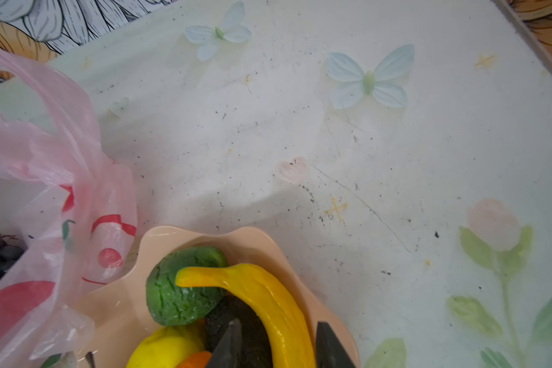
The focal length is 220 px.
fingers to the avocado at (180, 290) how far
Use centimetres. 9.5 centimetres away.
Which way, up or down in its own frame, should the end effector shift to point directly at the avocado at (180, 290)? It's down.
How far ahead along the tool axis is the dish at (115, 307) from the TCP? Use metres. 0.087 metres along the approach axis.
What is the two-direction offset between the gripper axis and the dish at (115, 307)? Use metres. It's 0.150 metres left and 0.083 metres down in the gripper's frame.
